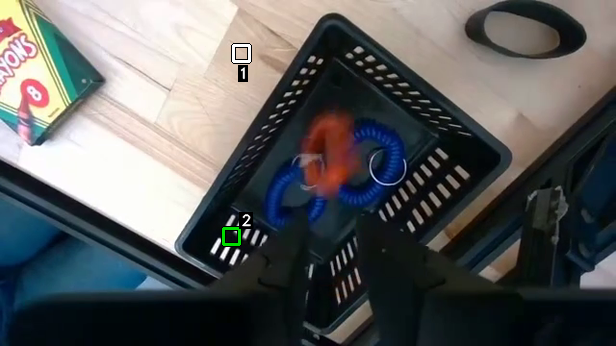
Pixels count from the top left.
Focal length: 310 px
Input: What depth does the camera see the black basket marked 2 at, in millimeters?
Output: 209
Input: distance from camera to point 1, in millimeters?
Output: 190
